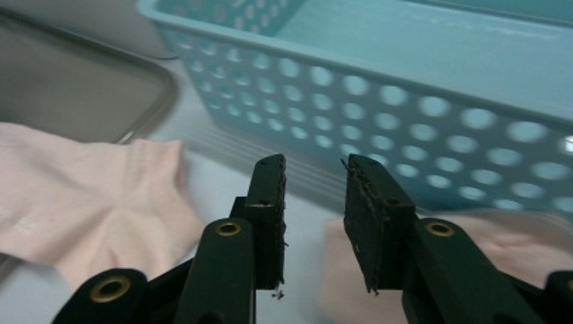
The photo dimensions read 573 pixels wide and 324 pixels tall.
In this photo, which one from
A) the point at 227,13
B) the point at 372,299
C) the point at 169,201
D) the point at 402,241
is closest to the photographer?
the point at 402,241

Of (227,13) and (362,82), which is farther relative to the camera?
(227,13)

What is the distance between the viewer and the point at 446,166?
134 mm

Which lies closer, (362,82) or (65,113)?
(362,82)

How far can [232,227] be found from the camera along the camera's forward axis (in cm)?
7.4

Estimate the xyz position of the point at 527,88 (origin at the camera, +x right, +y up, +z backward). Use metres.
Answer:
(0.159, 0.049, -0.200)

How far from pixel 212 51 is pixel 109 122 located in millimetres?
120

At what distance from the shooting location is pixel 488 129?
107 millimetres

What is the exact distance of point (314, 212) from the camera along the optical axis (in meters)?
0.167

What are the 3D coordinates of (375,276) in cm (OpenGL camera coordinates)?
(2.1, -2.7, -7.3)

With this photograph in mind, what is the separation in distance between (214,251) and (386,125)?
0.311 feet

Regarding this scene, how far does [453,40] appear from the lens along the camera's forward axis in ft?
0.767

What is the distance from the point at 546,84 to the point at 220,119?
0.218 meters

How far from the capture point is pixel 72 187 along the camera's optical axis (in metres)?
0.176

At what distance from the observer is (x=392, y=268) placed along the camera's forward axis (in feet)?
0.230

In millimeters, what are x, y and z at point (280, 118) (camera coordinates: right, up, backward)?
(-3, 24, -167)

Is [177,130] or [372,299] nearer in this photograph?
[372,299]

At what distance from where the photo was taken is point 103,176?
0.595ft

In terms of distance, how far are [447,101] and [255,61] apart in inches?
3.20

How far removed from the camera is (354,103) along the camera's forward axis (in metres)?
0.130

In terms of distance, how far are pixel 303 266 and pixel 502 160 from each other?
3.85 inches

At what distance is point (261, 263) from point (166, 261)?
0.338 feet

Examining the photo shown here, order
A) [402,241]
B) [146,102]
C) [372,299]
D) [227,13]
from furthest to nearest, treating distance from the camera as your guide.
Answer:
[146,102], [227,13], [372,299], [402,241]
